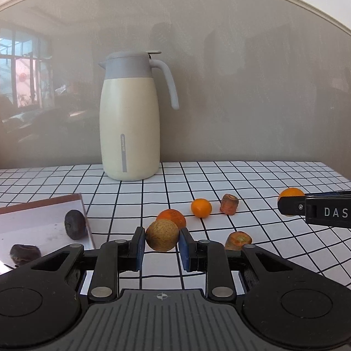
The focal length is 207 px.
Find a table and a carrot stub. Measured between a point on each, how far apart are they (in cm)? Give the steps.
Table: at (259, 174), depth ~ 48.1 cm
Carrot stub: at (229, 204), depth ~ 32.4 cm
Difference in the image plane ~ 14.7 cm
Depth difference = 48.1 - 32.4 = 15.7 cm
Distance = sqrt(difference in the image plane**2 + depth difference**2) = sqrt(14.7**2 + 15.7**2) = 21.5 cm
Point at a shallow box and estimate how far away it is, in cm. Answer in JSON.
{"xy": [25, 205], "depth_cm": 26.7}
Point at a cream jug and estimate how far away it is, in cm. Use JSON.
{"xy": [131, 122], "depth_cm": 38.6}
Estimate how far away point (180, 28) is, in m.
0.418
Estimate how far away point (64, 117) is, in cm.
50.0
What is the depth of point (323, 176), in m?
0.473
